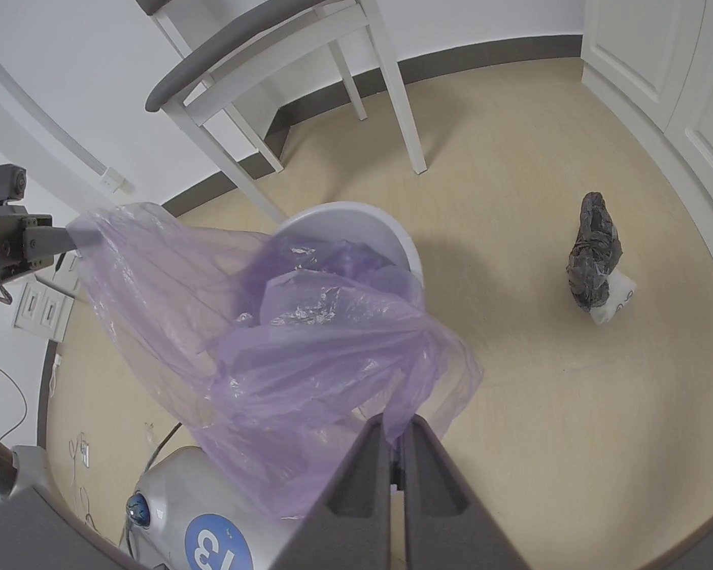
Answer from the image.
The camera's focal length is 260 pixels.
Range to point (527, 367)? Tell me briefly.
Somewhere near 34 centimetres.

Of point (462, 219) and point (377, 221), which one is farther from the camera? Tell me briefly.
Point (462, 219) is the more distant one.

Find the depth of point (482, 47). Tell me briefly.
Depth: 63 centimetres.

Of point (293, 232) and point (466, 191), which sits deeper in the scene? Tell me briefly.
Point (466, 191) is farther.

